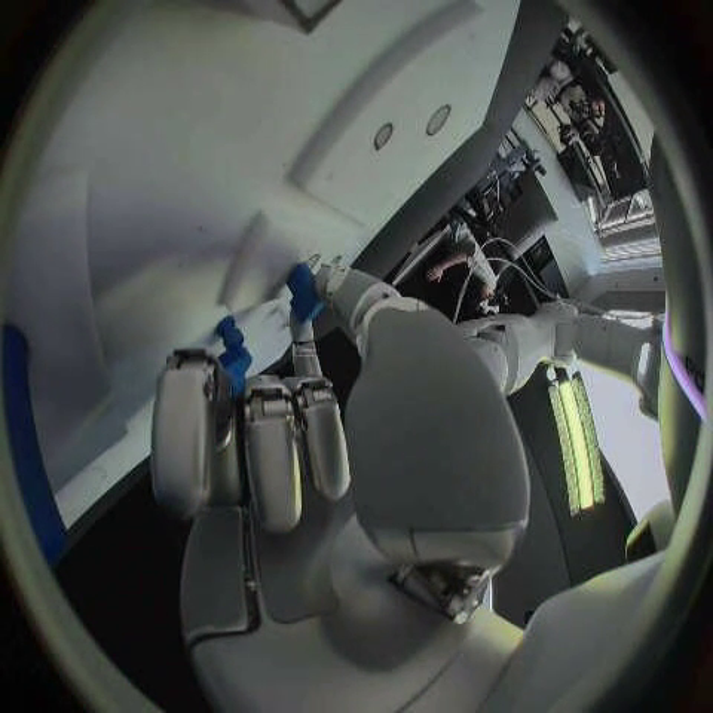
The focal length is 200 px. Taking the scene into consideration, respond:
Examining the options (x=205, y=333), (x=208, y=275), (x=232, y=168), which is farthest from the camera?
(x=205, y=333)

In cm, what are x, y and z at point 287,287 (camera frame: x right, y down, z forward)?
(-4.5, -3.9, 13.1)

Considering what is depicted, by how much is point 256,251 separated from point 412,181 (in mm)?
148

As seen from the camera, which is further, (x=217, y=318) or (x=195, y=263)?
(x=217, y=318)

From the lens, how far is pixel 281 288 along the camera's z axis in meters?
0.129

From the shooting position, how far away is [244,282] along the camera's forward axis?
0.302 feet

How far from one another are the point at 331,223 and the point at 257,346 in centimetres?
13.4

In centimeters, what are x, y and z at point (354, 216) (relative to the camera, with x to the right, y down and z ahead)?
(0.2, -7.9, 12.6)

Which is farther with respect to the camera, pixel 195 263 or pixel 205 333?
pixel 205 333

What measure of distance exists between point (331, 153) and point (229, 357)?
137 millimetres

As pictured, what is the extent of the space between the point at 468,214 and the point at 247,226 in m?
0.756

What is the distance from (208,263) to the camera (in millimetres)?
70

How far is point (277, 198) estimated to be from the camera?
7.3 cm

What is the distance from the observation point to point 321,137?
62 mm

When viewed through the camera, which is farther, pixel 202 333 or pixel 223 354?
pixel 223 354

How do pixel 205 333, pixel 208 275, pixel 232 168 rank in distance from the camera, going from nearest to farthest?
1. pixel 232 168
2. pixel 208 275
3. pixel 205 333

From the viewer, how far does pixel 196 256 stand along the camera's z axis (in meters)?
0.062

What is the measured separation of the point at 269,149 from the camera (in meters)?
0.052

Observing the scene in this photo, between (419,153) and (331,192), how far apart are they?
0.082m

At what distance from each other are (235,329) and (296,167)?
86 millimetres

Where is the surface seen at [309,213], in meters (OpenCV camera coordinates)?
(-0.023, -0.062, 0.096)

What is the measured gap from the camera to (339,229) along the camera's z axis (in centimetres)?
13.2

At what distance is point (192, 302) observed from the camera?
0.077m
